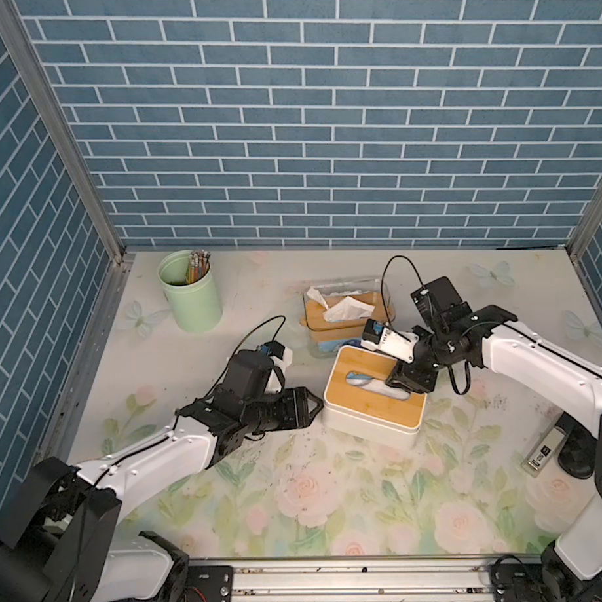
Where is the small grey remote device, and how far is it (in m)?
(538, 459), 0.860 m
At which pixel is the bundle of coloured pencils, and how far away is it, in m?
(198, 262), 0.960 m
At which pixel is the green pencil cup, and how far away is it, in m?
(196, 305), 0.983 m
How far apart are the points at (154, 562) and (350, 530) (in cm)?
33.2
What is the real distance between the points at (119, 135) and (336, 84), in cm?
46.9
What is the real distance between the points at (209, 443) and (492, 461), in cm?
54.9
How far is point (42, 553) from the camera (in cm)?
43.7
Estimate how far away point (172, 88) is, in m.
0.936
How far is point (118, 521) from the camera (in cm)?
44.9
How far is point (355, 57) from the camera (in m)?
0.892
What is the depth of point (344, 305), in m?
0.971
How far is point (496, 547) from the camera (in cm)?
79.8
